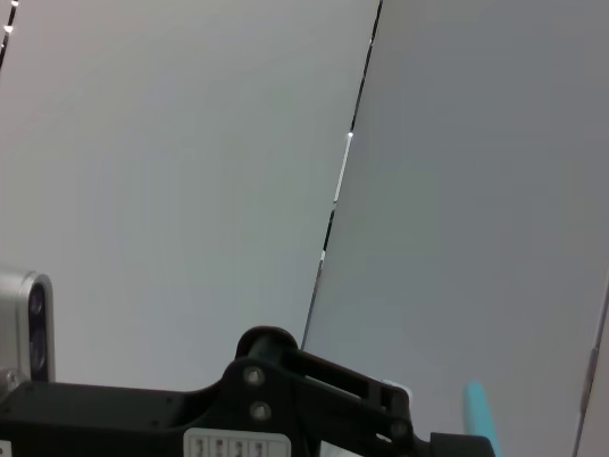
Question: What's the 3D distance the spot at pixel (383, 79) to the spot at pixel (485, 342)?
Answer: 35.4 cm

Question: Not the pixel distance, the real one: how far is the spot at pixel (155, 15) from the spot at pixel (7, 109)?
Answer: 17.4 cm

Question: So how far away from us is the spot at pixel (164, 58) in this picture?
Answer: 71.3 cm

Question: In terms of distance from the camera, does the spot at pixel (383, 79) exceed the spot at pixel (16, 88)? Reply YES or NO.
Answer: YES

Question: Distance of the spot at pixel (31, 251) from the lens?
Answer: 67.4 cm

Question: If I'm looking through this camera, how far away is the spot at pixel (155, 15)?
Answer: 70.5 cm

Question: From the camera, how far is the spot at pixel (485, 342)?
Answer: 59.5 cm

